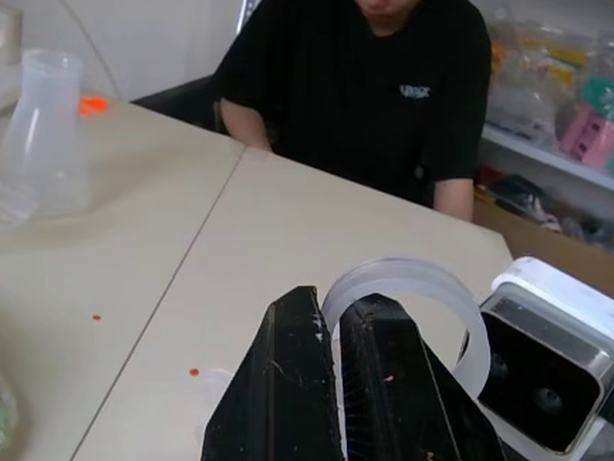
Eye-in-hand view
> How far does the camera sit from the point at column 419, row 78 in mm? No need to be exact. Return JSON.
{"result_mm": 1037}
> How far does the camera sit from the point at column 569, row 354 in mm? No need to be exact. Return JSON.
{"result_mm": 156}
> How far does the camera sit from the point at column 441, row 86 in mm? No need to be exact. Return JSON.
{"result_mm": 1050}
